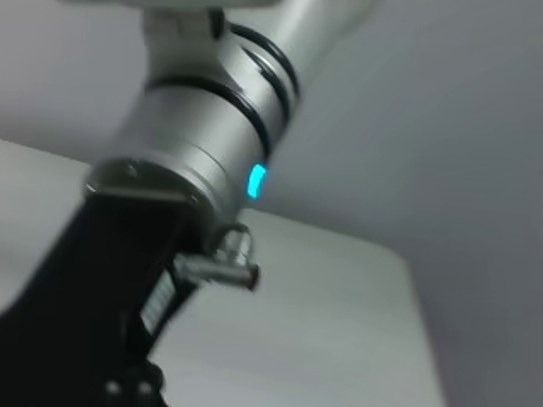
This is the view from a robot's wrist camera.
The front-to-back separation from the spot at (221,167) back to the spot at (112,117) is 43.1 cm.
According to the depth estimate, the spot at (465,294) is 88.1 cm from the camera.
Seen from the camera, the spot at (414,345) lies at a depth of 69.7 cm.
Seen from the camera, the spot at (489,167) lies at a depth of 83.0 cm.
